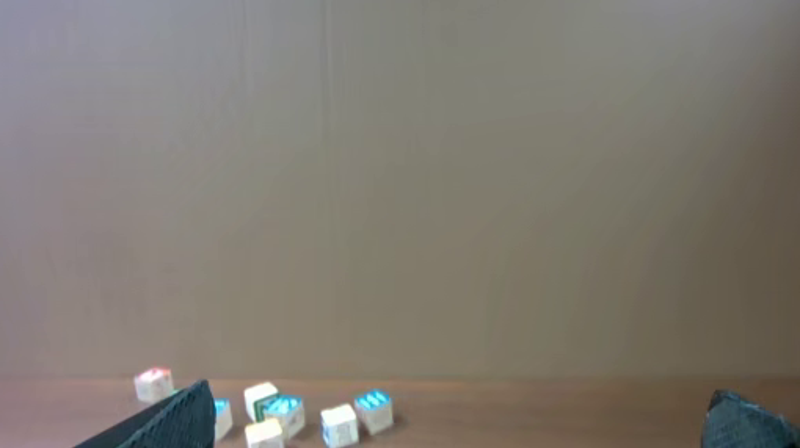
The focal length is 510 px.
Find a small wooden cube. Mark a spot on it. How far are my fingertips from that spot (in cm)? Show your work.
Where the fingertips would meet: at (458, 413), depth ≈ 9.5 cm
Small wooden cube: at (375, 408), depth ≈ 53.8 cm
Ahead = object depth - fingertip depth = 53.8 - 9.5 = 44.3 cm
Right of the fingertips ≈ -8.9 cm
Down from the fingertips ≈ 15.7 cm
Distance = sqrt(ahead^2 + right^2 + down^2) = sqrt(44.3^2 + (-8.9)^2 + 15.7^2) = 47.8 cm
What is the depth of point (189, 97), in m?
0.608
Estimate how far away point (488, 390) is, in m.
0.616
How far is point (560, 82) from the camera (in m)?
0.564
